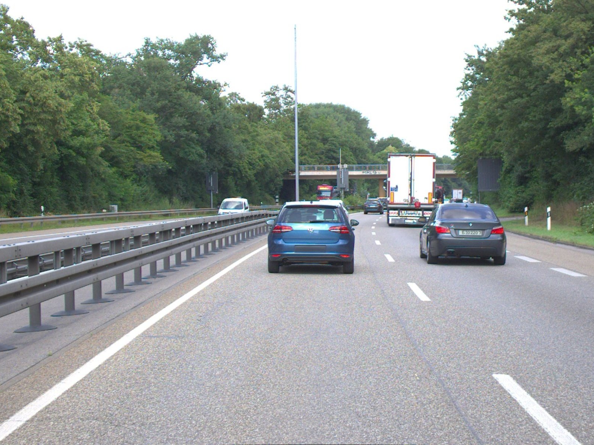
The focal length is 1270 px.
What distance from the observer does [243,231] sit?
1544 inches

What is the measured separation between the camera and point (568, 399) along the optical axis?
9821 millimetres

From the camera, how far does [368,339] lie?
13.6 m

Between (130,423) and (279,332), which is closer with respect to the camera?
(130,423)

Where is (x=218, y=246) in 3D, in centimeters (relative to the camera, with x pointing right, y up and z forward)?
(-215, -65, 3497)

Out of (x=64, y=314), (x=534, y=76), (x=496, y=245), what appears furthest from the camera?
(x=534, y=76)

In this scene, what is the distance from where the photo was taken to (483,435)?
8292mm

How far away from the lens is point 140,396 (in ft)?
32.1

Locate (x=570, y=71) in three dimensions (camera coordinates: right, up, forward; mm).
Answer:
(12474, 6866, 57928)

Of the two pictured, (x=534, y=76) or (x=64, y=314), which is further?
(x=534, y=76)

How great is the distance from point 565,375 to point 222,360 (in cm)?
315

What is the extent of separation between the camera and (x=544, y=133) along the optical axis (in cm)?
6293

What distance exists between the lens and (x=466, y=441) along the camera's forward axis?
801cm

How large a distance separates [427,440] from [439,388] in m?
2.21

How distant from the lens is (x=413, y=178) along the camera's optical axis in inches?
2670

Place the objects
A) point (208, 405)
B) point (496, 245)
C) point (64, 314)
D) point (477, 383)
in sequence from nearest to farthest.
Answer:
point (208, 405) < point (477, 383) < point (64, 314) < point (496, 245)

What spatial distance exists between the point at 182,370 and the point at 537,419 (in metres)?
3.58

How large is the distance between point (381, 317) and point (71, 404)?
294 inches

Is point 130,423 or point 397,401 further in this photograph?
point 397,401

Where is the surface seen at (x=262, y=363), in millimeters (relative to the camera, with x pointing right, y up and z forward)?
(-313, -1293, 11682)

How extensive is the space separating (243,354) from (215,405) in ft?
9.71

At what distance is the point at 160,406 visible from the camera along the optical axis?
932 cm

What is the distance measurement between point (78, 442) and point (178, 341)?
18.2 ft
